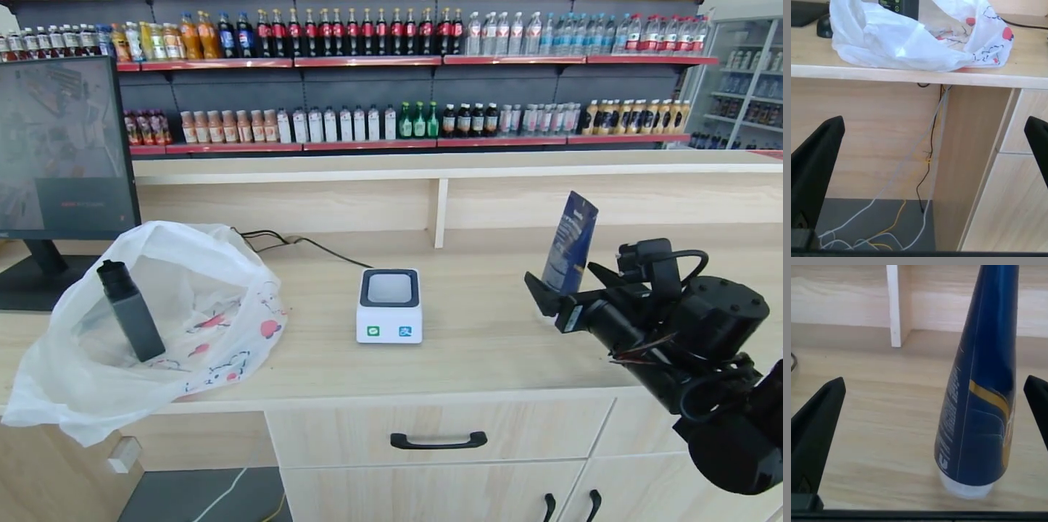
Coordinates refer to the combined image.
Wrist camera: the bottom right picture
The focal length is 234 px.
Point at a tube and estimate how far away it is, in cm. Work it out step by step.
Location: (982, 400)
Opposite edges: (950, 376), (1015, 384)
Size in the image = sqrt((1015 - 950)**2 + (384 - 376)**2) = 65 px
Physical size ~ 3.4 cm
Depth = focal length * physical size / size in the image = 234 * 3.4 / 65 = 12.2 cm
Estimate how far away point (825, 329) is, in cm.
51.7
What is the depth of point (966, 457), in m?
0.15
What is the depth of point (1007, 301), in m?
0.09
